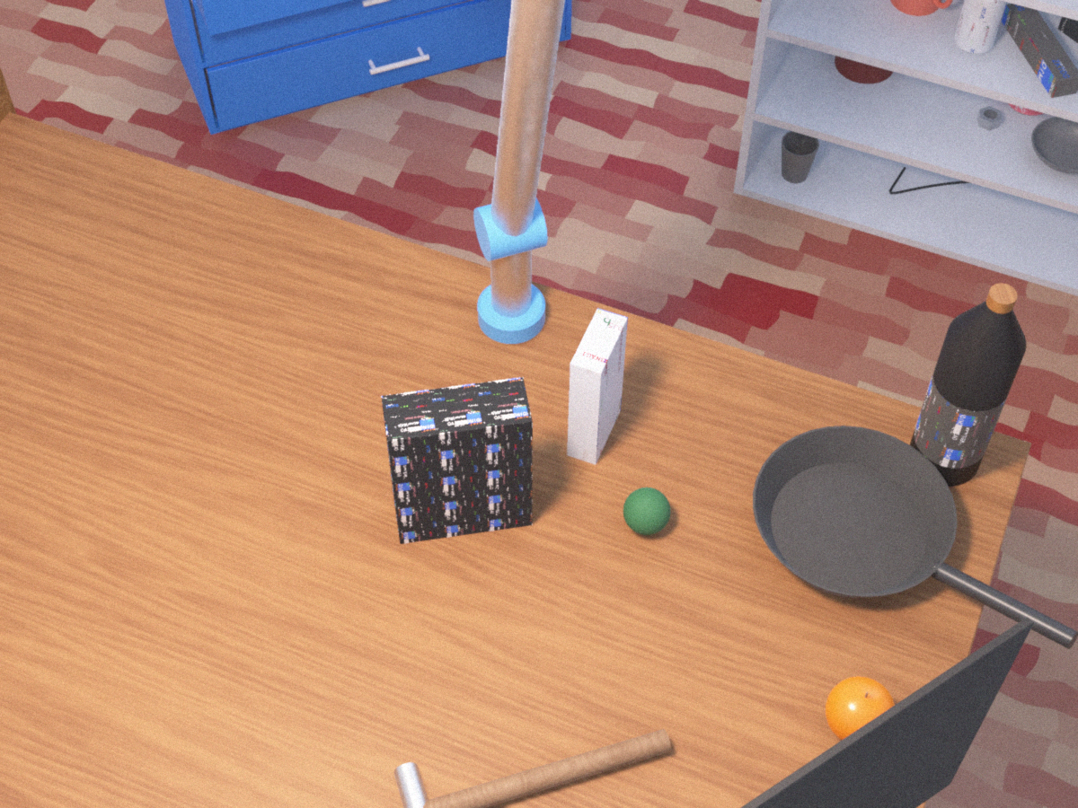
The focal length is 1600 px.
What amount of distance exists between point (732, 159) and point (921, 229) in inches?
15.61

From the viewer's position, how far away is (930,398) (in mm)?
1880

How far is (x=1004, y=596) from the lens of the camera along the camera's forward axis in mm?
1801

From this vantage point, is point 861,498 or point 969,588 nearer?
point 969,588

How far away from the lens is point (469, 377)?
2058 millimetres

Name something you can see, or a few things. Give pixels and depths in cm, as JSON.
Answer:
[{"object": "pan", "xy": [869, 520], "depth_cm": 192.7}]

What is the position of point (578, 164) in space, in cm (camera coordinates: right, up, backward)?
(7.7, 47.1, -315.0)

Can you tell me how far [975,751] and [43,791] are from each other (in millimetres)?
1380

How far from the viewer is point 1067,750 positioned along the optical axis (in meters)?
2.42

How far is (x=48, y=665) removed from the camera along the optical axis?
1.81 meters

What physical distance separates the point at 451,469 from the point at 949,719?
0.62 m

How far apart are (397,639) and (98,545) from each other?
38.3 centimetres

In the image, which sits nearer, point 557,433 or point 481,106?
point 557,433

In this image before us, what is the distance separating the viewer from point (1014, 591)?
2579mm

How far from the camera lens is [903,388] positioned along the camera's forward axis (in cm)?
282.3

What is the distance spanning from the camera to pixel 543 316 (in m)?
2.09

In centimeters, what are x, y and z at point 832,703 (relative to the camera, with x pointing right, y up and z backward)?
(31.7, -32.4, -173.0)

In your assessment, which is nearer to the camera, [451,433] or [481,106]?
[451,433]
